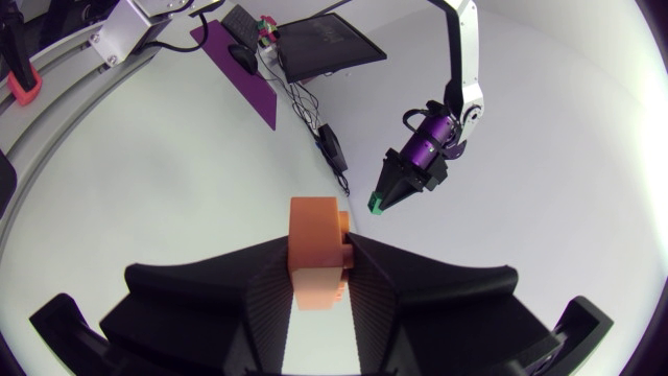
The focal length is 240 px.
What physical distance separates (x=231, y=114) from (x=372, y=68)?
59.30 inches

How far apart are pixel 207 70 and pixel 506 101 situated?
1189 millimetres

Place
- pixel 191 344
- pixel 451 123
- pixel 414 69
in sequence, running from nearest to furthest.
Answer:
pixel 191 344 → pixel 451 123 → pixel 414 69

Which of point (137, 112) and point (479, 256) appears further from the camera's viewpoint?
point (479, 256)

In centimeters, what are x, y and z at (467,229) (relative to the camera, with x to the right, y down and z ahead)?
(49.0, 18.4, 70.2)

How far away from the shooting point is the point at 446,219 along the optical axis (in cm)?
76.3

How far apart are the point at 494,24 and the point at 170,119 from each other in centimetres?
205.3

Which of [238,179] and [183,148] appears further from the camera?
[238,179]

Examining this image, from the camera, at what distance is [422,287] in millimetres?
45

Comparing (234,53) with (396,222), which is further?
(396,222)

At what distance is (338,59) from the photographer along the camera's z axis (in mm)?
771

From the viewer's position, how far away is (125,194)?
0.557ft

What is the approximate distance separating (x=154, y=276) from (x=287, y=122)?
0.752 metres

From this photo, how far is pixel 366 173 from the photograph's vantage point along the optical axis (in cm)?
109.9

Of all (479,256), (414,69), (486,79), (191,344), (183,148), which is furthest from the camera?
(414,69)

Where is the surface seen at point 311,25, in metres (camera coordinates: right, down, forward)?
(-0.068, -0.747, 1.010)

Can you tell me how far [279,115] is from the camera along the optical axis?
715mm

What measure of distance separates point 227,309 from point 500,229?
86.6 cm

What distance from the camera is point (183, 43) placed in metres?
0.356

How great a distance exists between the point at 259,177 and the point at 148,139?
0.786 feet

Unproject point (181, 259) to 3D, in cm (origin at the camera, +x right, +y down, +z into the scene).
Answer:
(-14.9, 8.6, 20.3)

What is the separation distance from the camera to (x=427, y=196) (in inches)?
33.48

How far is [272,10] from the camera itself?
1839 mm
